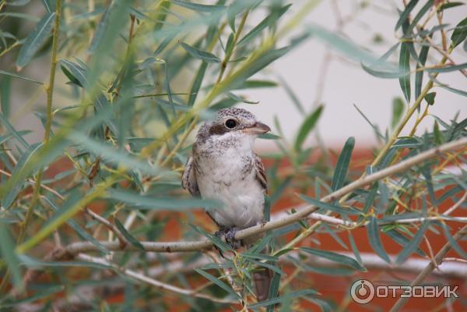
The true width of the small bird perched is 7.5 cm.
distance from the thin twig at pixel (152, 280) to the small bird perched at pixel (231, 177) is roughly 13.5 cm
